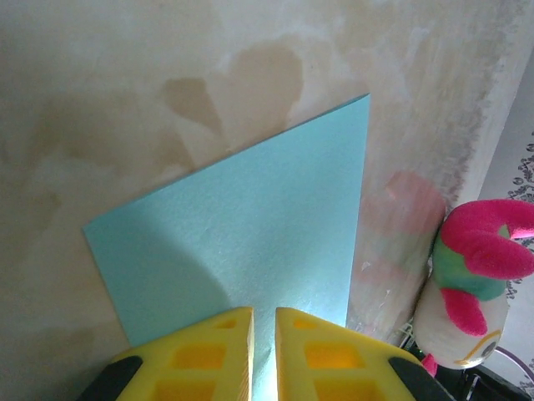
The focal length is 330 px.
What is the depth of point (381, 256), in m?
0.194
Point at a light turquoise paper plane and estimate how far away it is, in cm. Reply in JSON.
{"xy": [254, 230], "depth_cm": 8.7}
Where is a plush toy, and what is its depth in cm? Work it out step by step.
Pixel: (476, 254)
Endpoints: (480, 200), (480, 337)
Size in pixels = 337 - 200 = 137 px
Actual size ~ 12.7 cm
Distance = focal length * actual size / size in pixels = 330 * 12.7 / 137 = 30.6 cm
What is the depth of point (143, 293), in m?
0.065
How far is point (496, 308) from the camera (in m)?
0.316
